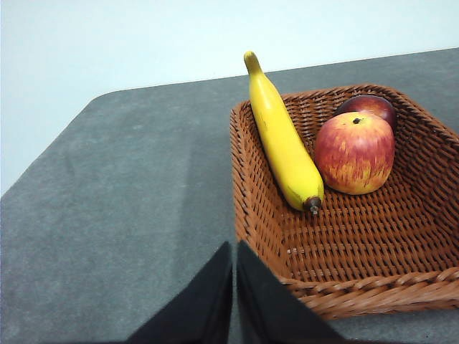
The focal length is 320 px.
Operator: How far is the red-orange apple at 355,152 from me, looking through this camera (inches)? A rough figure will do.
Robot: 11 inches.
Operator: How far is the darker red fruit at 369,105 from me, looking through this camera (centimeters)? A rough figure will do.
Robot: 33 centimeters.
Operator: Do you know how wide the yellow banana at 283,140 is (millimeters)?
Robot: 38 millimeters.
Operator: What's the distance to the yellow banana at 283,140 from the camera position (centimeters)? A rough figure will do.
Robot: 32 centimeters.
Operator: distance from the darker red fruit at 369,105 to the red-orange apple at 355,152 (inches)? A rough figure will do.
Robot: 3 inches.
